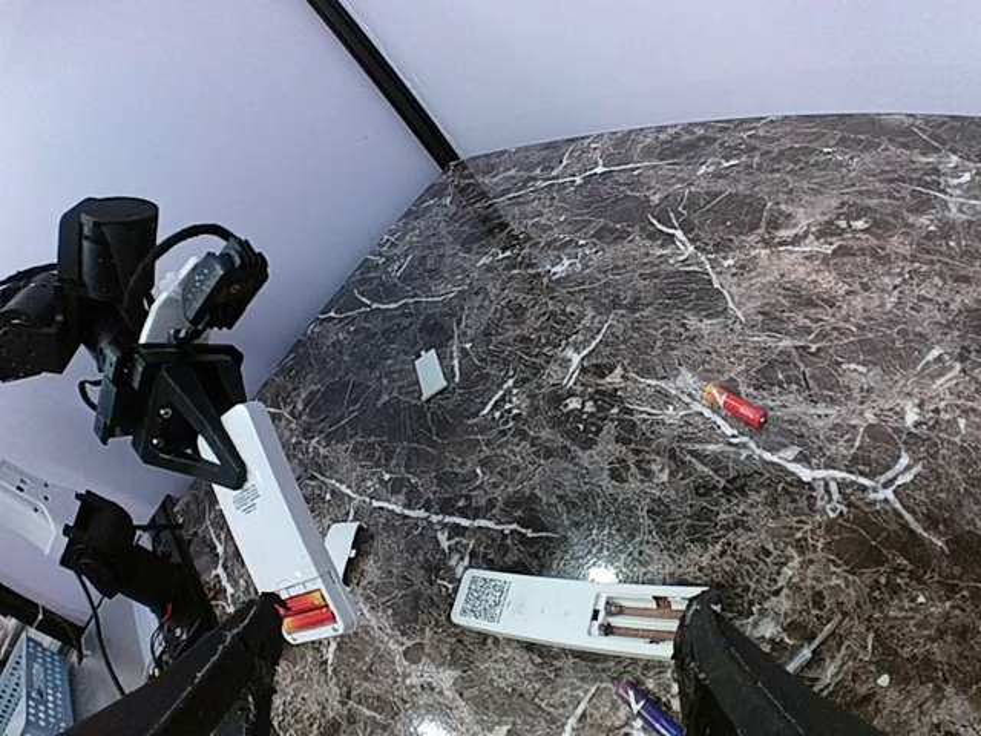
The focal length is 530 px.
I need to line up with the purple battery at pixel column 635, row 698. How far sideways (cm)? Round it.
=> 8 centimetres to the right or so.
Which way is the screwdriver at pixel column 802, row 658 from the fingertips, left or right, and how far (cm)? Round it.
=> For the screwdriver at pixel column 802, row 658: 15 centimetres to the right.
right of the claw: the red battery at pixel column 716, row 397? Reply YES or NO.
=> YES
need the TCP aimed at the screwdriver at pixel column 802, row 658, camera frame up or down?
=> Head down to aim at the screwdriver at pixel column 802, row 658.
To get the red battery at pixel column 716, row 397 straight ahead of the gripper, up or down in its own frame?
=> In the gripper's frame, pointing straight at the red battery at pixel column 716, row 397 requires the gripper to move down.
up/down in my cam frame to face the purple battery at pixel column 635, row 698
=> Head down to aim at the purple battery at pixel column 635, row 698.
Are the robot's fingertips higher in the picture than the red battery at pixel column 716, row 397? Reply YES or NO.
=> NO.
